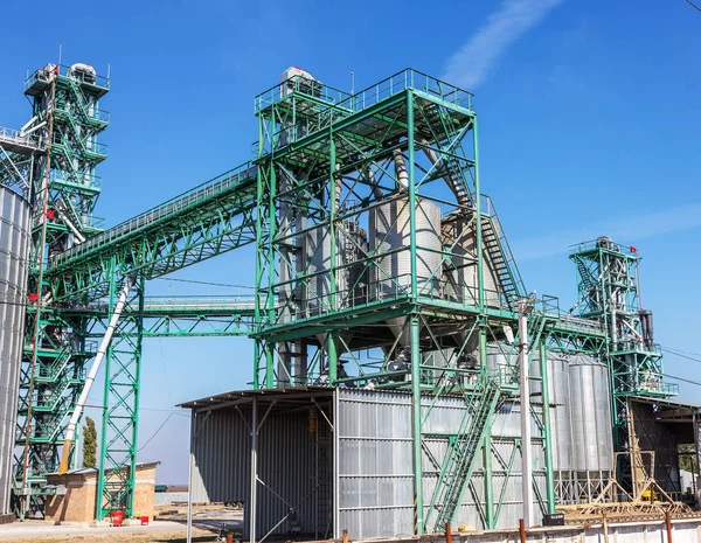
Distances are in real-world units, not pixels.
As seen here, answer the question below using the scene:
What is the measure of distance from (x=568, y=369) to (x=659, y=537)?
33010 mm

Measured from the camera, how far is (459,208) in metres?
34.7

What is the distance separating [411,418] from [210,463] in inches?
335

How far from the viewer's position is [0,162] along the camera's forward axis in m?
57.4

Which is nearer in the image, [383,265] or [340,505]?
[340,505]

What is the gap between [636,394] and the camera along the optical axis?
6425 centimetres

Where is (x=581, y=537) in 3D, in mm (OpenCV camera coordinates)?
(7474, 8628, 26594)

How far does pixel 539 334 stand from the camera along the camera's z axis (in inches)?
1388

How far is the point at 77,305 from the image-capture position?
57500mm

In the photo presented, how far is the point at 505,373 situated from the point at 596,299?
1560 inches

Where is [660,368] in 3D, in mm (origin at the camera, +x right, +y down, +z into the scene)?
(25808, 8068, 68312)

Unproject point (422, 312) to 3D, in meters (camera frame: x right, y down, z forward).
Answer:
(2.72, 1.55, 31.12)

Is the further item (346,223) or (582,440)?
(582,440)

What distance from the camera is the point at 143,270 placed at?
163 feet

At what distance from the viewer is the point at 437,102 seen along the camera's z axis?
1323 inches

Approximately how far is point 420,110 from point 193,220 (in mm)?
16519

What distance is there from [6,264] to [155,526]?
17.3 meters

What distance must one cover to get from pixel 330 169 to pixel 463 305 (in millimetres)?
8871

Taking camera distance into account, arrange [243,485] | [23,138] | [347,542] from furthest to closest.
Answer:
[23,138] → [243,485] → [347,542]

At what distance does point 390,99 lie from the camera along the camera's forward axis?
33.2 metres

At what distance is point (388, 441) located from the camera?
94.9 ft

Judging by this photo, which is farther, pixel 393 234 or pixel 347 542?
pixel 393 234

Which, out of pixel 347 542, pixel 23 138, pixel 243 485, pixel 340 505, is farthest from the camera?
pixel 23 138
